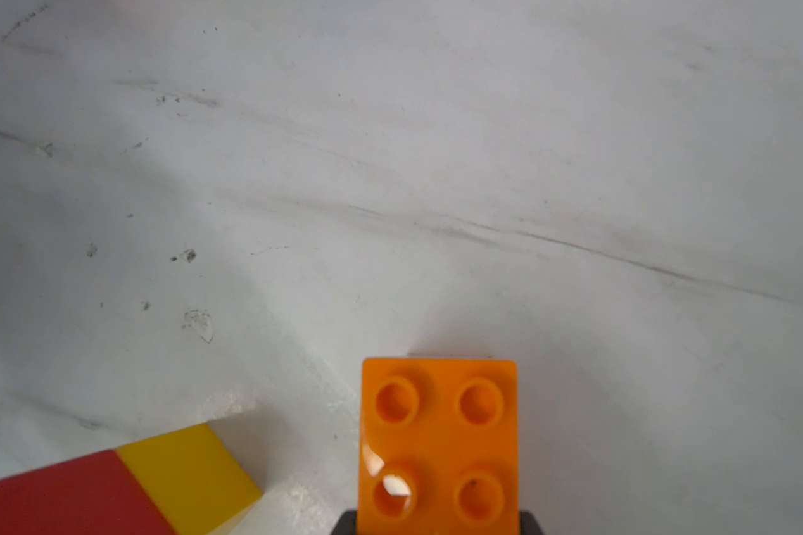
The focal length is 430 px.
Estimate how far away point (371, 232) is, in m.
0.147
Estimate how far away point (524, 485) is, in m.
0.135
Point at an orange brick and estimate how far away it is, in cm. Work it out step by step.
Position in the image: (438, 522)
Endpoints: (357, 528), (518, 528)
Span in pixels = 518 - 357 = 161 px
Real span: about 3.0 cm
Depth = focal length * real span / span in pixels = 430 * 3.0 / 161 = 8.0 cm
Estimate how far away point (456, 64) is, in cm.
15.1
